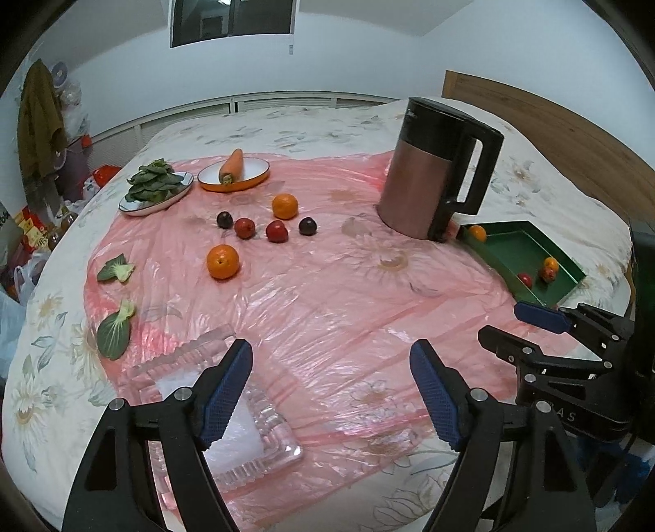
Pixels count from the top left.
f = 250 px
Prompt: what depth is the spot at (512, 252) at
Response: 16.3 inches

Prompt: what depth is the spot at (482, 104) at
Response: 45.2 inches

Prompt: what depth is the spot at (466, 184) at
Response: 24.6 inches

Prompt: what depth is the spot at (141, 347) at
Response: 8.6 inches

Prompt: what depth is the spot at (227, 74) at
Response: 51.0 inches

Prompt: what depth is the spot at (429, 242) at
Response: 16.3 inches

